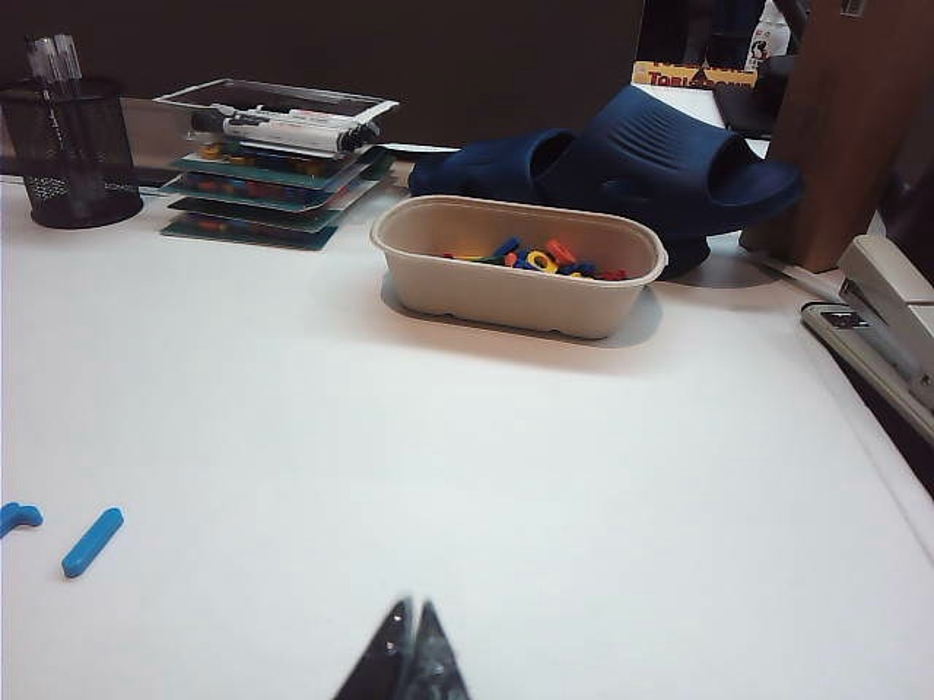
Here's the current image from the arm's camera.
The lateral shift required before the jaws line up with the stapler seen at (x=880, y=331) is ten inches right.
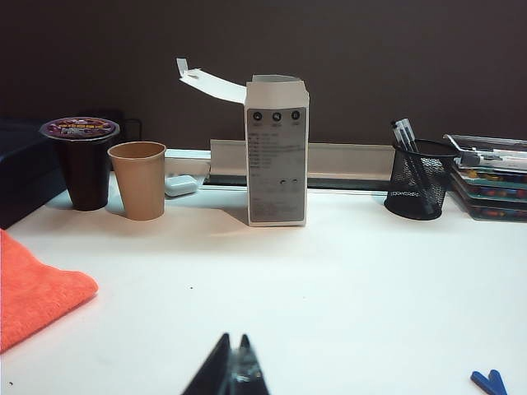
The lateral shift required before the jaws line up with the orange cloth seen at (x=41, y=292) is eight inches left.
